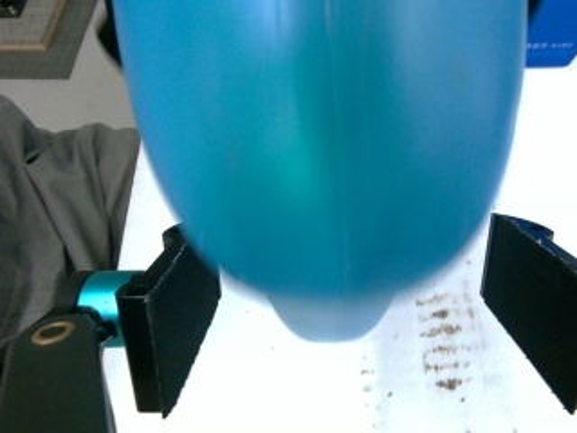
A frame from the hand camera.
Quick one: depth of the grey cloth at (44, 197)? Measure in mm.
Around 347 mm.
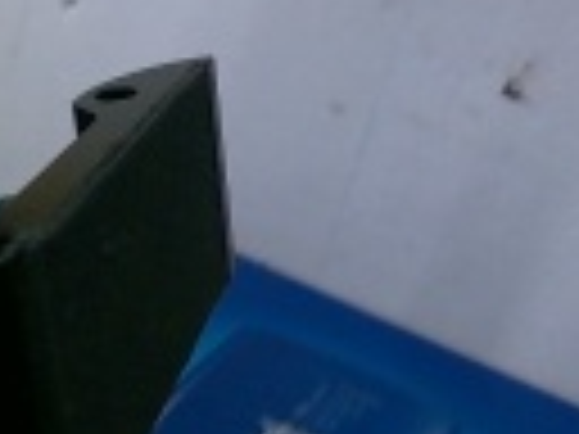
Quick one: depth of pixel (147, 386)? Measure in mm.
Around 92 mm.
